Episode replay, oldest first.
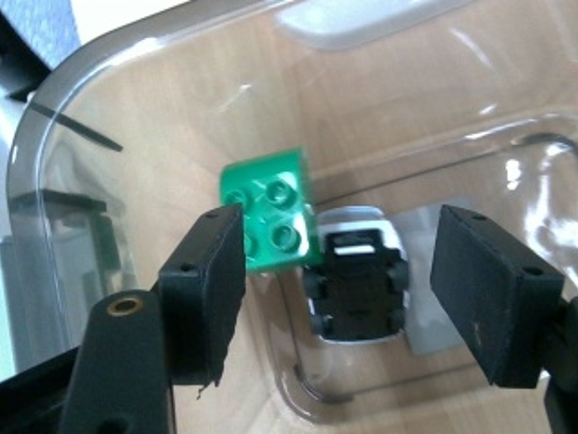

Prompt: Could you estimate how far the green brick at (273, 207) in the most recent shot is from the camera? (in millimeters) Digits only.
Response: 141

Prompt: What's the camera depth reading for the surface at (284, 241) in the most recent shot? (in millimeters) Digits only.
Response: 138

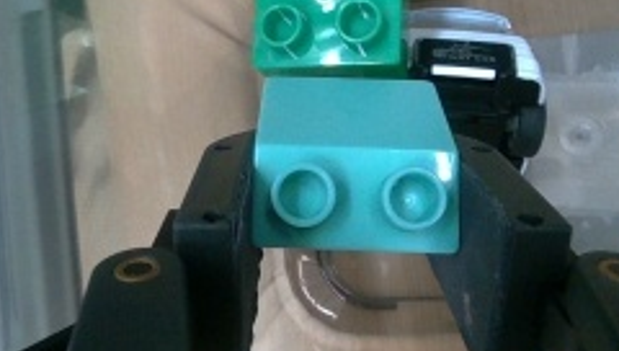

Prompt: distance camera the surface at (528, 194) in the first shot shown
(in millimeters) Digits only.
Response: 197

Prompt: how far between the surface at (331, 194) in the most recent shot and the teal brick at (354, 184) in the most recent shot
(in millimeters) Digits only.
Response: 5

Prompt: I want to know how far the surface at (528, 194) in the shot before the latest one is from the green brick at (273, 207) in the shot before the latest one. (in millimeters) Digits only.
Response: 140

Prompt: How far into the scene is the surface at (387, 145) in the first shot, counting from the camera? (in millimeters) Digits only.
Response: 211

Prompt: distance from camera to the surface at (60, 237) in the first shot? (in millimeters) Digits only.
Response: 98

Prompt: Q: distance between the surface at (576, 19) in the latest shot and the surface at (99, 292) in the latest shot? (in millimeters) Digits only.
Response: 168

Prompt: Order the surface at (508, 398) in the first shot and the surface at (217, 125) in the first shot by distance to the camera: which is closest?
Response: surface at (508, 398) in the first shot

